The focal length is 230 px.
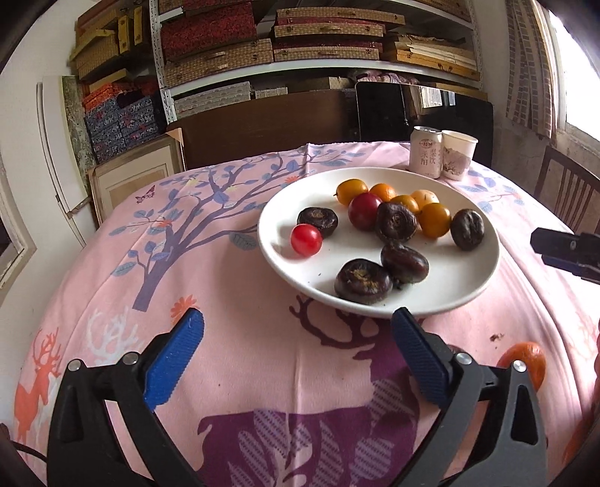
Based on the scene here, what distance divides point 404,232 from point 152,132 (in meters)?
1.318

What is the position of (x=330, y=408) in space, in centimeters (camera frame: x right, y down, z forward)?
(2.1, 10.1, 11.7)

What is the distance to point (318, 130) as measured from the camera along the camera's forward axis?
1015mm

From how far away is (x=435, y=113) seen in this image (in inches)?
35.50

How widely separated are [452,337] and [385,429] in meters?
0.088

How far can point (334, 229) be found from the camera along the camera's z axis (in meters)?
0.236

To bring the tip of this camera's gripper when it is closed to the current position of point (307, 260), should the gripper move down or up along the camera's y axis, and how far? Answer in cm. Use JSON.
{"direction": "up", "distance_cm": 2.2}

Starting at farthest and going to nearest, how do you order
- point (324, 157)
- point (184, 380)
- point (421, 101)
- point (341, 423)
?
point (421, 101) → point (324, 157) → point (184, 380) → point (341, 423)

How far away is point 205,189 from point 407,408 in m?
0.445

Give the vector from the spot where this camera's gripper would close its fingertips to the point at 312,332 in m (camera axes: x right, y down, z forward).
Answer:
(0.012, 0.029, 0.033)

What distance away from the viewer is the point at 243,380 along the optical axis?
0.450 ft

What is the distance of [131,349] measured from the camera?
0.155 m

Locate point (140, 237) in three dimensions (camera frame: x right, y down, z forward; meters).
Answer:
(-0.246, -0.014, 0.302)

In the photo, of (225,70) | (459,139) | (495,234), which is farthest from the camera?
(225,70)

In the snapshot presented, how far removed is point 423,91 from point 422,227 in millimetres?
1107

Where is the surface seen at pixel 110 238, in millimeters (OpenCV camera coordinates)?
(-332, -15, 311)

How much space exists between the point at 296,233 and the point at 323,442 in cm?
16.8

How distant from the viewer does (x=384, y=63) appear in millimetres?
846

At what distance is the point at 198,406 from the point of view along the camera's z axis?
12.0cm

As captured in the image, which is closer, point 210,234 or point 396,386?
point 396,386

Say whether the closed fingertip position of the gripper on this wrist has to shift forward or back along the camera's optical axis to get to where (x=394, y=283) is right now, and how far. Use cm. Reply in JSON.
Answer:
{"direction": "forward", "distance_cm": 4.1}

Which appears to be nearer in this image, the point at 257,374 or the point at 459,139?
the point at 257,374

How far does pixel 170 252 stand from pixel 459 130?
1449mm

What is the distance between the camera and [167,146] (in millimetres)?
913

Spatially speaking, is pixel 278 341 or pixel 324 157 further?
pixel 324 157

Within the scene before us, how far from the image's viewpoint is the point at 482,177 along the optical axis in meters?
0.332

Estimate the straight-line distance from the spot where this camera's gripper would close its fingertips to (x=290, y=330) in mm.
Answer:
47
